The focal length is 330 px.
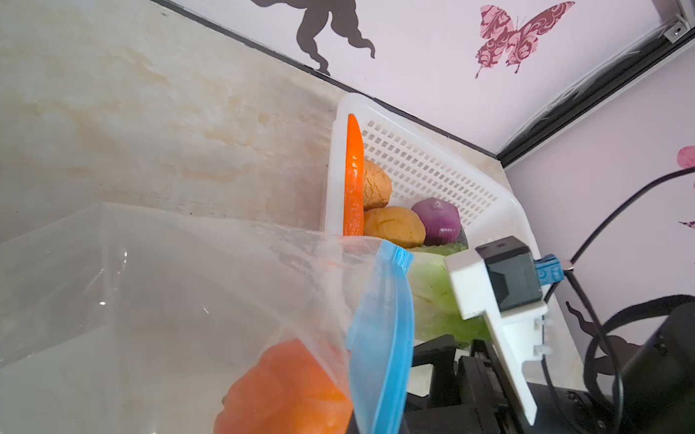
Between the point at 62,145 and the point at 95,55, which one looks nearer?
the point at 62,145

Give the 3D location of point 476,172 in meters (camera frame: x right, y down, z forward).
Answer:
(0.189, -0.060, 0.471)

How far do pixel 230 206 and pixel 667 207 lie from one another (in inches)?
30.45

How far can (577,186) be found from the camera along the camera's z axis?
72.6cm

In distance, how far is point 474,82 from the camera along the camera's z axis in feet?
2.21

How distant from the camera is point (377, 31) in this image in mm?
548

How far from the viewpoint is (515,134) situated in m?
0.83

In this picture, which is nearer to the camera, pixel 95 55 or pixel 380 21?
pixel 95 55

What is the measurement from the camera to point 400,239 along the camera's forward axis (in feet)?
1.27

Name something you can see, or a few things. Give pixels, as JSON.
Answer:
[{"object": "zipper", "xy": [381, 356]}, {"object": "pumpkin", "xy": [283, 432]}]

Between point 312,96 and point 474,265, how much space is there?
0.40 meters

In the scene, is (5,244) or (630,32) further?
(630,32)

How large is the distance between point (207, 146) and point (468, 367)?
321 mm

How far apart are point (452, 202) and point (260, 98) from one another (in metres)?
0.31

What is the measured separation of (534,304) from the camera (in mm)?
172

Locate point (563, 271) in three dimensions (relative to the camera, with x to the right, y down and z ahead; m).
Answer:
(0.123, 0.029, 0.178)

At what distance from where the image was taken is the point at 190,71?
0.40 metres

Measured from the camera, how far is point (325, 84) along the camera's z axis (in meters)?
0.54
